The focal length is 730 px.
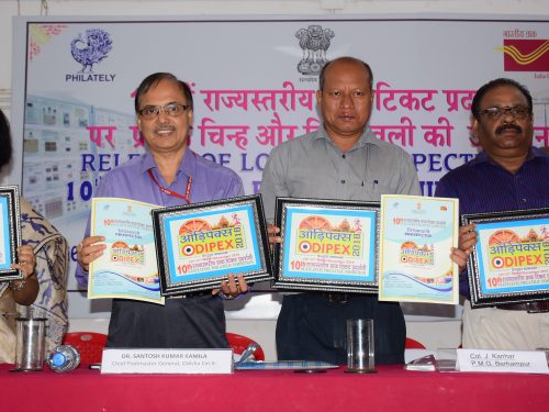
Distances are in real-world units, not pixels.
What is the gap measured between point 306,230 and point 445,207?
22.0 inches

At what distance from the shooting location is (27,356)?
8.30ft

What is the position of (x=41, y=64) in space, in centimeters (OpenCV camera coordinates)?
(-177, -107, 546)

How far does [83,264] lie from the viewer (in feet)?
9.65

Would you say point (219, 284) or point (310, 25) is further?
point (310, 25)

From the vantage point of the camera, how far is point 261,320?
542 centimetres

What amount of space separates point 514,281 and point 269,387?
1.24 m

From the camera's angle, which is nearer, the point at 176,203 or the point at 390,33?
the point at 176,203

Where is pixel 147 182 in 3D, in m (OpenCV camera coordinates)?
(-0.60, -0.11, 3.40)

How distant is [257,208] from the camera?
2927 millimetres

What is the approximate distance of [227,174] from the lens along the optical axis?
348cm

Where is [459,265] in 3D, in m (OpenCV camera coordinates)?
(0.73, 0.23, 2.90)

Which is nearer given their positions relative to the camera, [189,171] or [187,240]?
[187,240]

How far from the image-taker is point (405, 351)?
384 centimetres

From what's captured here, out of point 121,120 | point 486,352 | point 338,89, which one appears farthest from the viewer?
point 121,120

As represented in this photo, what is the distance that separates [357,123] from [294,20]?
7.13 feet

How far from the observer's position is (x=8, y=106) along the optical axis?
5.62 m

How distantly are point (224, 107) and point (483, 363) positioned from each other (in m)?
3.46

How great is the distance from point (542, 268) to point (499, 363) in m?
0.67

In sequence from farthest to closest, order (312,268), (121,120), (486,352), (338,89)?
1. (121,120)
2. (338,89)
3. (312,268)
4. (486,352)

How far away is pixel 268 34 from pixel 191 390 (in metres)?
3.75

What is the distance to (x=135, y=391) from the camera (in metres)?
2.25

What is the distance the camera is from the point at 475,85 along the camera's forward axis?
17.9 ft
